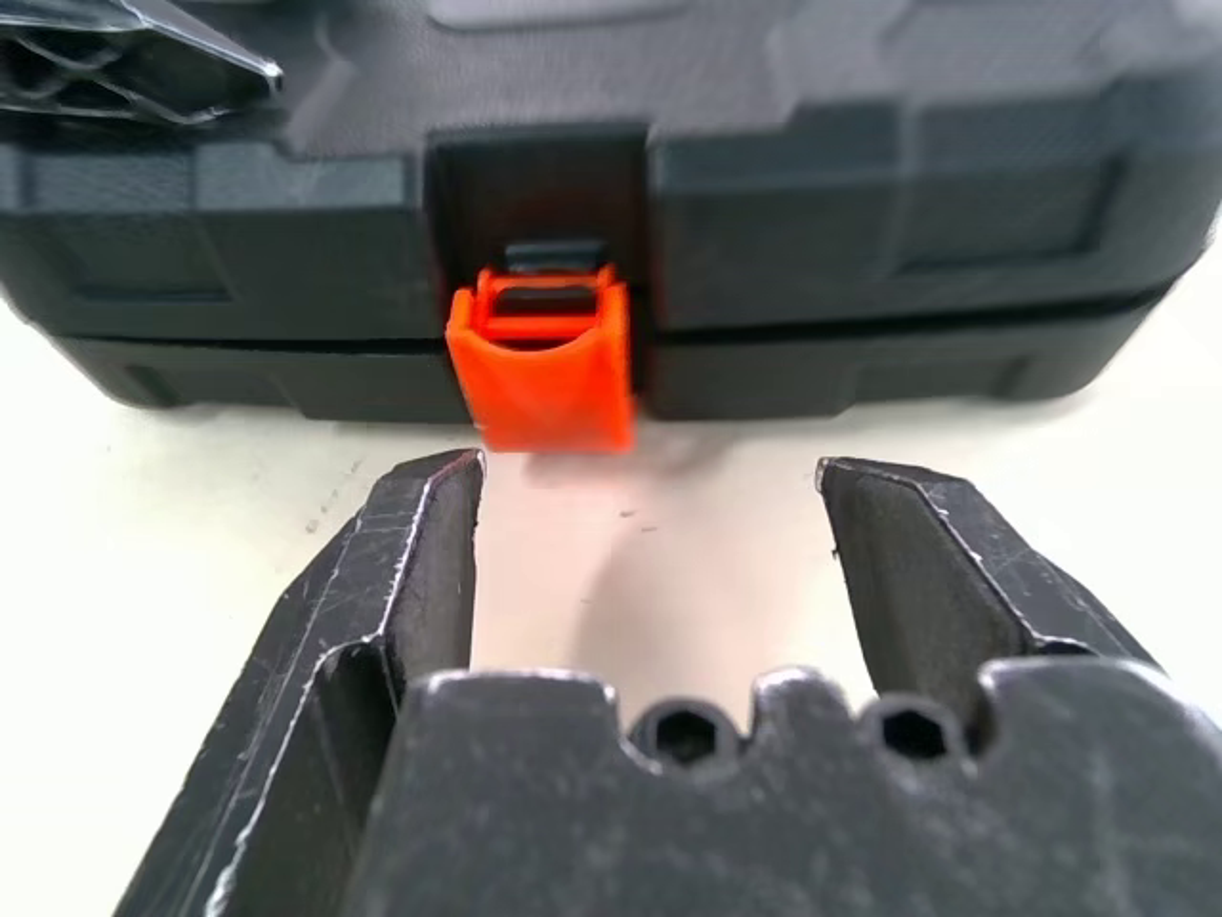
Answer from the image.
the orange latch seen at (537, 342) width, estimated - 3 cm
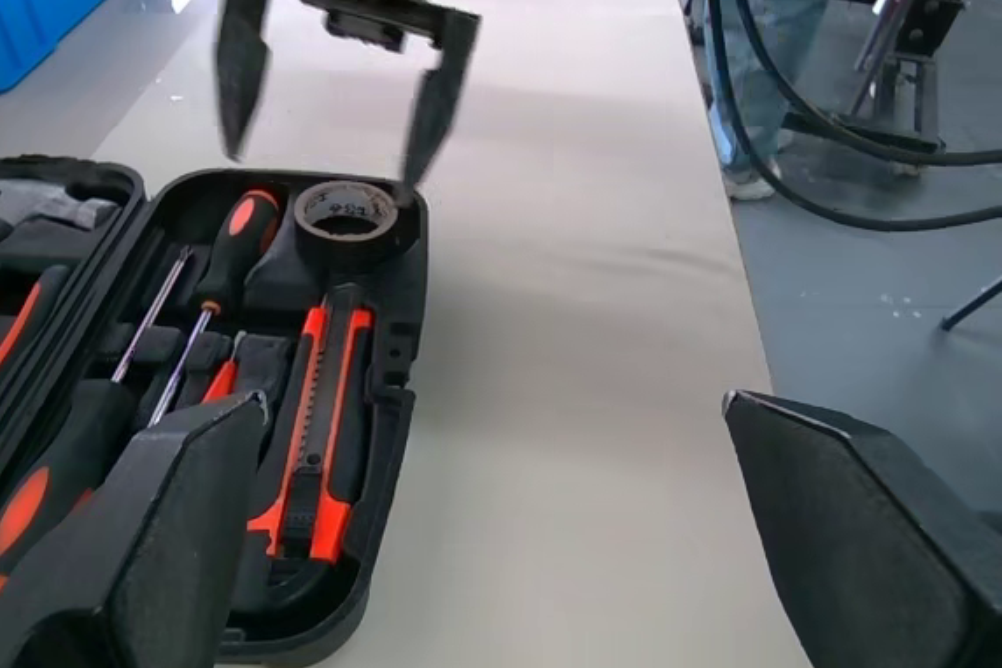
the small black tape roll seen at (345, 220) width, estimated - 5 cm
